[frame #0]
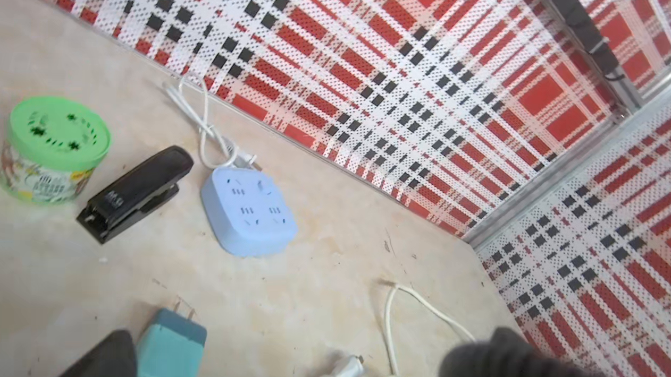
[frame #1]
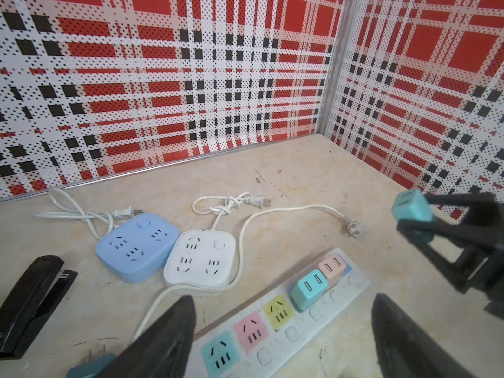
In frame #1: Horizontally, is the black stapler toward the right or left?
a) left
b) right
a) left
